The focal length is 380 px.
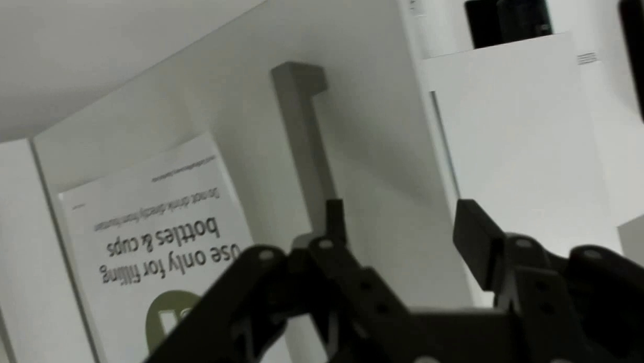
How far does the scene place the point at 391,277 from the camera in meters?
0.208

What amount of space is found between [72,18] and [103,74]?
0.329ft

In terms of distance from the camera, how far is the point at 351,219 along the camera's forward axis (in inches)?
8.42

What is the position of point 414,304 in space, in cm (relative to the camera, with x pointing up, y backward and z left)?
(-6.5, -20.2, -4.9)

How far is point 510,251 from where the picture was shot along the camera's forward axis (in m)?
0.120

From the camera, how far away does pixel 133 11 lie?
2.190 feet

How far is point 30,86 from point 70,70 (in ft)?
0.204

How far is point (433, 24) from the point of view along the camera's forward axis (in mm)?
867

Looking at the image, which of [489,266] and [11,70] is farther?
[11,70]

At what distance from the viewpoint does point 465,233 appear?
0.154m

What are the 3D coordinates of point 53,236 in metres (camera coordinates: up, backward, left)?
(-0.049, -0.350, 0.241)

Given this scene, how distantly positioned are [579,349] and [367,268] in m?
0.049

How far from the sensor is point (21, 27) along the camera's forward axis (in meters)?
0.614

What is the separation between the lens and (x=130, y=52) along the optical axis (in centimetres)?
66.2

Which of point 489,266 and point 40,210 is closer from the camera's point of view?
point 489,266

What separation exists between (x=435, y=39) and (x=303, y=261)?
85.9cm

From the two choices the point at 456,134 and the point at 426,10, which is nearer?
the point at 456,134
